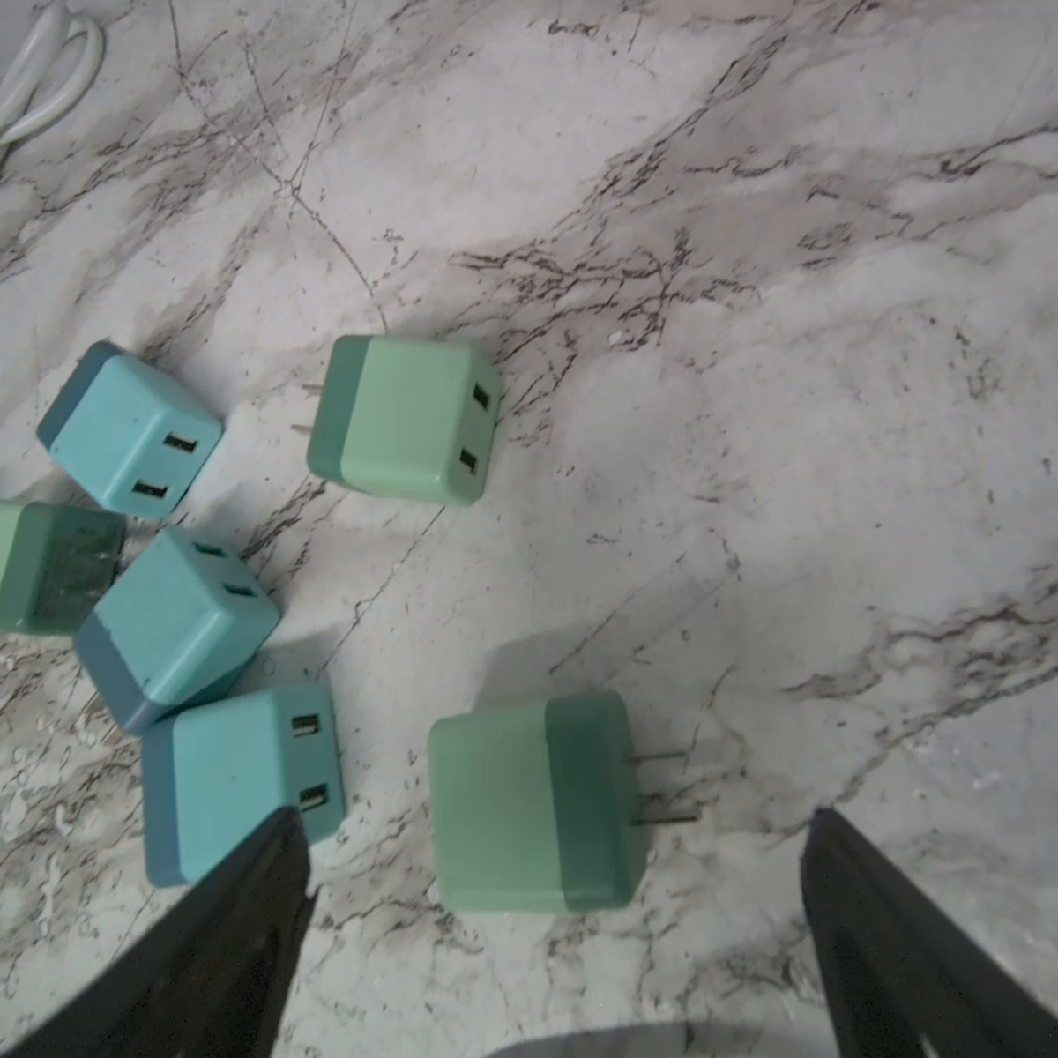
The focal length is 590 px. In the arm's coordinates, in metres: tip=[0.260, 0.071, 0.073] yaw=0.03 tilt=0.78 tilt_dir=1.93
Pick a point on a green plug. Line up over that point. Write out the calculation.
Green plug: pixel (535, 801)
Where the gripper would land: (606, 798)
Offset right in the image ≈ -0.017 m
Offset up in the image ≈ -0.001 m
Image right, in the arm's axes = (cos(yaw), sin(yaw)) = (cos(0.03), sin(0.03)) = (1.000, 0.030)
Image up, in the arm's axes = (-sin(yaw), cos(yaw)) = (-0.030, 1.000)
Move = offset right × image right + offset up × image up = -0.017 × (1.000, 0.030) + (-0.001) × (-0.030, 1.000) = (-0.017, -0.002) m
New position = tip + move = (0.260, 0.071) + (-0.017, -0.002) = (0.243, 0.069) m
Length of the move = √((-0.017)² + (-0.002)²) = 0.017 m
Lined up before the move (within 0.02 m)? 0.017 < 0.02, so yes
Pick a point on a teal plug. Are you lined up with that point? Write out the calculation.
Teal plug: pixel (241, 779)
Where the gripper would land: (606, 798)
Offset right in the image ≈ -0.097 m
Offset up in the image ≈ 0.000 m
Image right, in the arm's axes = (cos(yaw), sin(yaw)) = (cos(0.03), sin(0.03)) = (1.000, 0.030)
Image up, in the arm's axes = (-sin(yaw), cos(yaw)) = (-0.030, 1.000)
Move = offset right × image right + offset up × image up = -0.097 × (1.000, 0.030) + 0.000 × (-0.030, 1.000) = (-0.097, -0.003) m
New position = tip + move = (0.260, 0.071) + (-0.097, -0.003) = (0.163, 0.068) m
Length of the move = √((-0.097)² + (-0.003)²) = 0.097 m
Lined up (within 0.02 m)? 0.097 ≥ 0.02, so no
